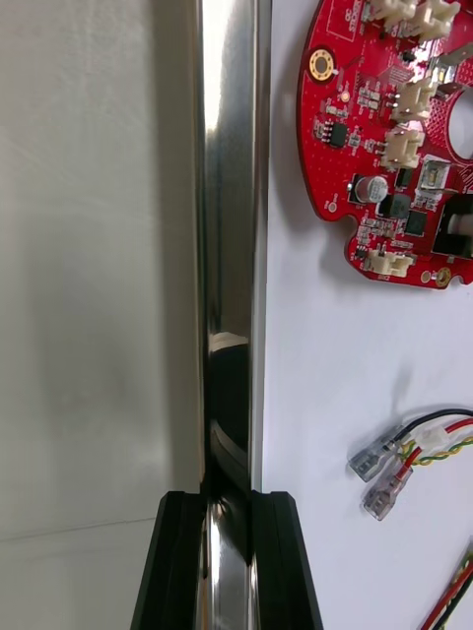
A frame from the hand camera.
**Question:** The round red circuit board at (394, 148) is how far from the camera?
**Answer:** 4.3 in

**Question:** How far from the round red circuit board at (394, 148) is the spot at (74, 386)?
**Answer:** 4.4 in

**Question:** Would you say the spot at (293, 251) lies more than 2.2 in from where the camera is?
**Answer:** yep

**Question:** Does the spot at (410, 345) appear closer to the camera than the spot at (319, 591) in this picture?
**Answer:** yep

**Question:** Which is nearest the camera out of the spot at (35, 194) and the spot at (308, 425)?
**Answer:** the spot at (35, 194)

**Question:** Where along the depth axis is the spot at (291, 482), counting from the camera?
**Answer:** 5.4 in

